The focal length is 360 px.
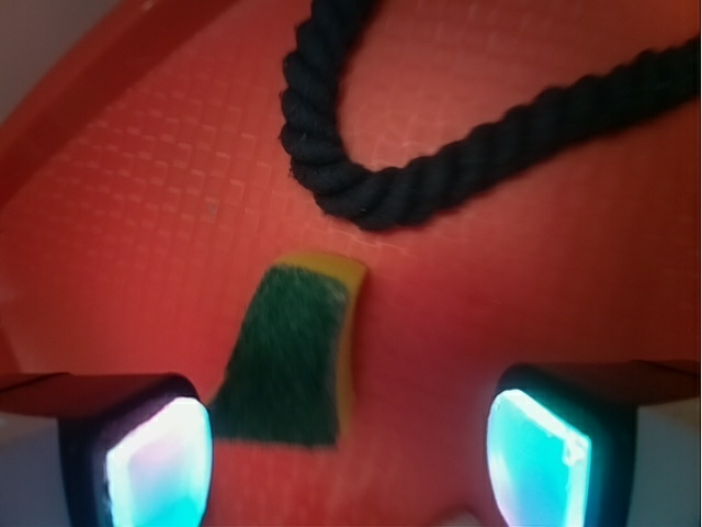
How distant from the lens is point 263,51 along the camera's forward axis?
0.397 ft

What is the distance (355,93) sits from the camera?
0.380 feet

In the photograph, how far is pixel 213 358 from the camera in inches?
5.31

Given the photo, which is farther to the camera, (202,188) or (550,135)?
(202,188)

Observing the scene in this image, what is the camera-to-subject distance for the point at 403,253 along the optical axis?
11.6 centimetres

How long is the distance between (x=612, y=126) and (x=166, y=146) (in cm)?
14.8

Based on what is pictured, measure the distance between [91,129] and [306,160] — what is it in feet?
0.316

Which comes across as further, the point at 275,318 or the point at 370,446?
the point at 370,446

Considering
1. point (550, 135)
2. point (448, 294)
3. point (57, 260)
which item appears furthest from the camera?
point (57, 260)

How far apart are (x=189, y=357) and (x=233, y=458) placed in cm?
4.3

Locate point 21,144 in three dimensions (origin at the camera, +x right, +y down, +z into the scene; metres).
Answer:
(-0.128, -0.051, 0.136)

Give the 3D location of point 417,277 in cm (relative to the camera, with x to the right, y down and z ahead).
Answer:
(2.7, 0.3, 11.6)

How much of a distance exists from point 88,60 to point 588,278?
0.610 ft

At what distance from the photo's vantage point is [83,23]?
0.396 feet

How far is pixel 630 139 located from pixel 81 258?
200mm

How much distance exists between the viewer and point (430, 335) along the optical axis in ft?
0.382

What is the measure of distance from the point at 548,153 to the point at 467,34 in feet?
0.147

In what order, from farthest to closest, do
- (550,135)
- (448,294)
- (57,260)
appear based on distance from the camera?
(57,260), (448,294), (550,135)

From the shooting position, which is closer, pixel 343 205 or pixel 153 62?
pixel 343 205

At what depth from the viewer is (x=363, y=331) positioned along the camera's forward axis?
121 mm

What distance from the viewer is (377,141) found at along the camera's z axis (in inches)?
4.55

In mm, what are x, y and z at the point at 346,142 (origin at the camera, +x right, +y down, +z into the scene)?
(4, -41, 118)

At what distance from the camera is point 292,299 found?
3.82 inches
